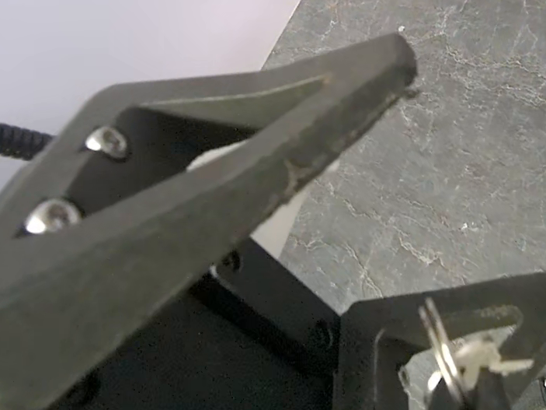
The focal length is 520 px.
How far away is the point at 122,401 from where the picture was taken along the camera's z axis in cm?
12.0

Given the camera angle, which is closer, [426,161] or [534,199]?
[534,199]

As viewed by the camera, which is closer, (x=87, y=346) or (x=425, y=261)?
(x=87, y=346)

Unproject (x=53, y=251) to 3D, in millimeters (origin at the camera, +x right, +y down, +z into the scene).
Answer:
(-29, 5, 94)

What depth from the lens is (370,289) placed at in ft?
1.40

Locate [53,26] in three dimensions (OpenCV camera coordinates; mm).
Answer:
(-186, -156, 555)

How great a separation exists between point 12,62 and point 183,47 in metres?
0.14

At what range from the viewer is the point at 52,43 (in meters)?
0.56

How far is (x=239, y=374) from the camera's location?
0.15 m

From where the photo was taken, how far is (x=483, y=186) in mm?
363

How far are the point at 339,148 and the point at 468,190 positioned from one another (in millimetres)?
311

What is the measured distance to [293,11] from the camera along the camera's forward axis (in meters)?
0.62

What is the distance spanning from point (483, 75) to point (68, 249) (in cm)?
35.6

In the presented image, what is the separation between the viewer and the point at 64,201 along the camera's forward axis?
0.362 ft

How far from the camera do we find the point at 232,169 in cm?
9.2

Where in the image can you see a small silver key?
[478, 359]

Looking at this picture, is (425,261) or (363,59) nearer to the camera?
(363,59)

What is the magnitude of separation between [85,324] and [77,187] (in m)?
0.03
